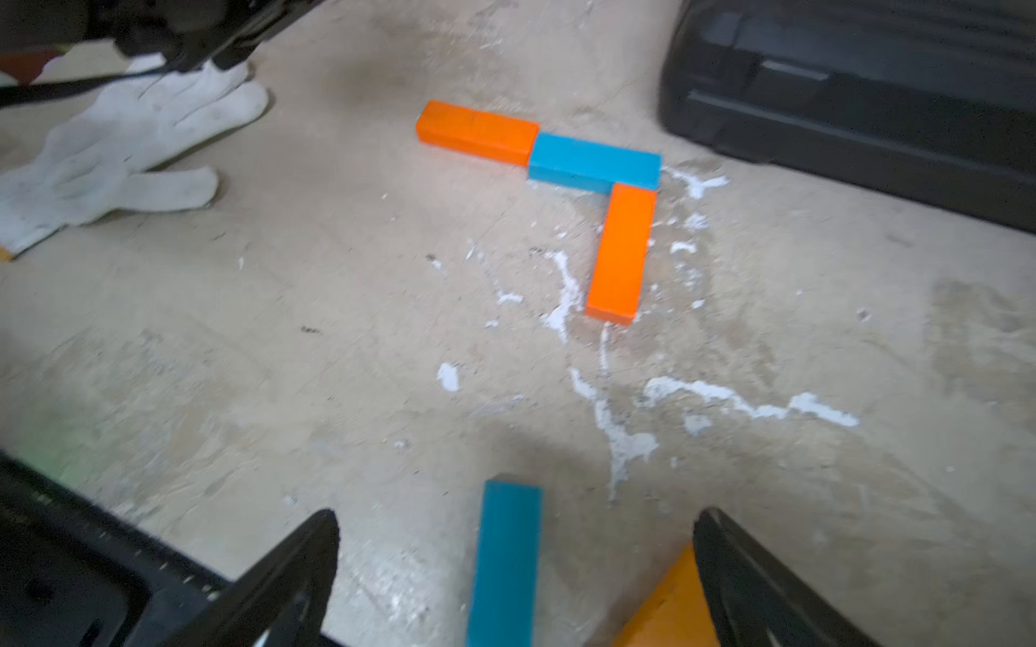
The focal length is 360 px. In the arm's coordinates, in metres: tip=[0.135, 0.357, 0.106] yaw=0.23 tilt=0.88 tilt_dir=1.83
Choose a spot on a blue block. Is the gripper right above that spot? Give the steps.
Blue block: pixel (509, 535)
Spot straight below the gripper: (521, 513)
Error right in the picture ≈ -0.006 m
Error up in the picture ≈ -0.009 m
Picture right, in the arm's axes = (cos(yaw), sin(yaw)) = (cos(0.23), sin(0.23)) = (0.974, 0.228)
Picture up, in the arm's axes = (-sin(yaw), cos(yaw)) = (-0.228, 0.974)
Move = error right × picture right + error up × picture up = -0.006 × (0.974, 0.228) + (-0.009) × (-0.228, 0.974) = (-0.004, -0.010) m
Target = tip + move = (0.135, 0.357) + (-0.004, -0.010) = (0.131, 0.347) m
Length of the move = √((-0.004)² + (-0.010)²) = 0.011 m
Lined up (within 0.02 m)? 0.011 < 0.02, so yes
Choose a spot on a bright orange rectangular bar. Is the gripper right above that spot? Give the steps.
Bright orange rectangular bar: pixel (670, 621)
Spot straight below the gripper: (521, 513)
Error right in the picture ≈ 0.065 m
Error up in the picture ≈ -0.039 m
Picture right, in the arm's axes = (cos(yaw), sin(yaw)) = (cos(0.23), sin(0.23)) = (0.974, 0.228)
Picture up, in the arm's axes = (-sin(yaw), cos(yaw)) = (-0.228, 0.974)
Move = error right × picture right + error up × picture up = 0.065 × (0.974, 0.228) + (-0.039) × (-0.228, 0.974) = (0.072, -0.023) m
Target = tip + move = (0.135, 0.357) + (0.072, -0.023) = (0.207, 0.334) m
Length of the move = √(0.072² + (-0.023)²) = 0.076 m
Lined up (within 0.02 m)? 0.076 ≥ 0.02, so no
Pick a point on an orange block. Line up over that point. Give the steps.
Orange block: pixel (491, 136)
Spot straight below the gripper: (521, 513)
Error right in the picture ≈ -0.023 m
Error up in the picture ≈ 0.230 m
Picture right, in the arm's axes = (cos(yaw), sin(yaw)) = (cos(0.23), sin(0.23)) = (0.974, 0.228)
Picture up, in the arm's axes = (-sin(yaw), cos(yaw)) = (-0.228, 0.974)
Move = error right × picture right + error up × picture up = -0.023 × (0.974, 0.228) + 0.230 × (-0.228, 0.974) = (-0.075, 0.219) m
Target = tip + move = (0.135, 0.357) + (-0.075, 0.219) = (0.060, 0.576) m
Length of the move = √((-0.075)² + 0.219²) = 0.231 m
Lined up to begin with (within 0.02 m)? 0.231 ≥ 0.02, so no
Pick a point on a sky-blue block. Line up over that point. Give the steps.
Sky-blue block: pixel (573, 163)
Spot straight below the gripper: (521, 513)
Error right in the picture ≈ 0.036 m
Error up in the picture ≈ 0.205 m
Picture right, in the arm's axes = (cos(yaw), sin(yaw)) = (cos(0.23), sin(0.23)) = (0.974, 0.228)
Picture up, in the arm's axes = (-sin(yaw), cos(yaw)) = (-0.228, 0.974)
Move = error right × picture right + error up × picture up = 0.036 × (0.974, 0.228) + 0.205 × (-0.228, 0.974) = (-0.012, 0.208) m
Target = tip + move = (0.135, 0.357) + (-0.012, 0.208) = (0.123, 0.565) m
Length of the move = √((-0.012)² + 0.208²) = 0.208 m
Lined up to begin with (within 0.02 m)? 0.208 ≥ 0.02, so no
